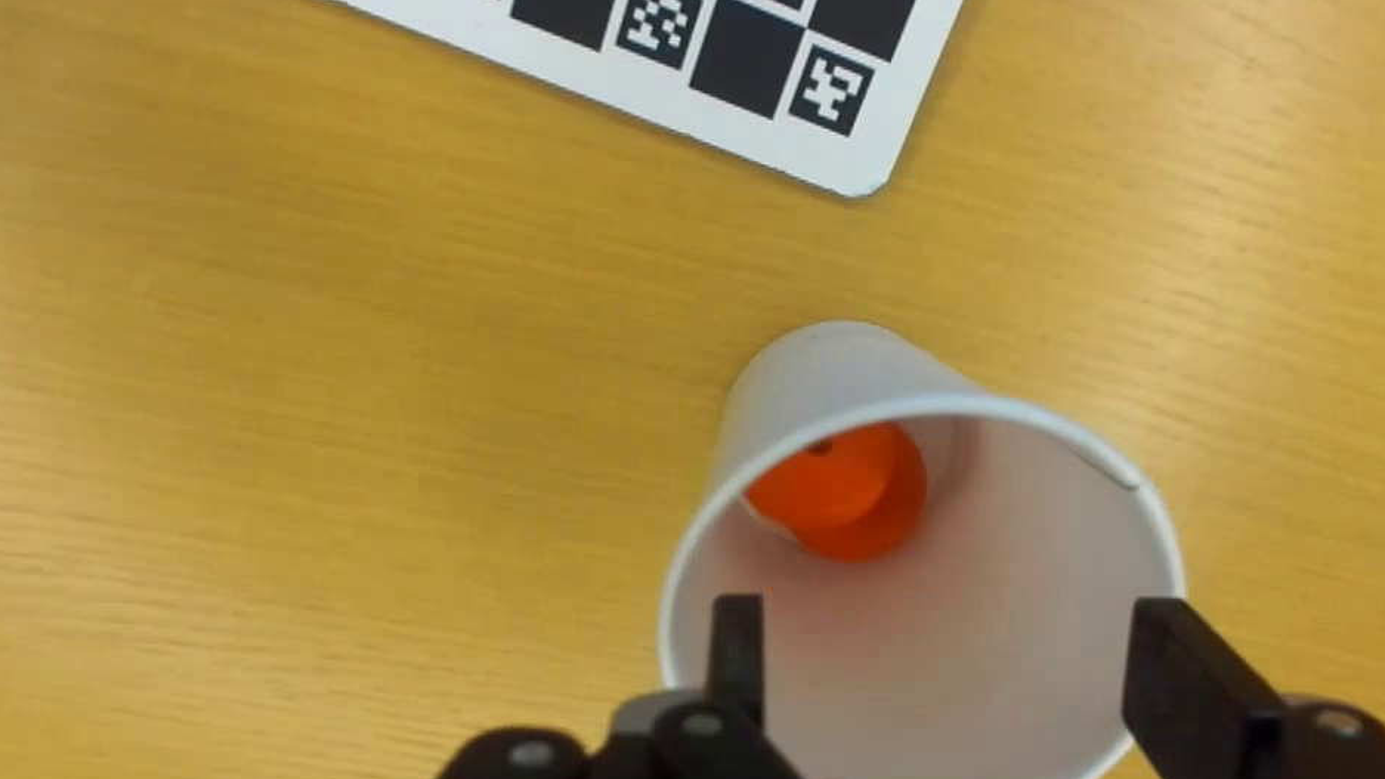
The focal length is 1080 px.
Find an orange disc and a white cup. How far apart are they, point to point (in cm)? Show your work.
Orange disc: pixel (818, 491), depth ≈ 27.4 cm
White cup: pixel (943, 646), depth ≈ 24.3 cm
Difference across the image ≈ 4.4 cm
Depth difference = 27.4 - 24.3 = 3.1 cm
Total distance = √(difference across the image² + depth difference²) = √(4.4² + 3.1²) = 5.4 cm
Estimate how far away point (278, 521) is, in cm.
28.1
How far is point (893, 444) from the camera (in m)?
0.276
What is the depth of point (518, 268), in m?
0.259
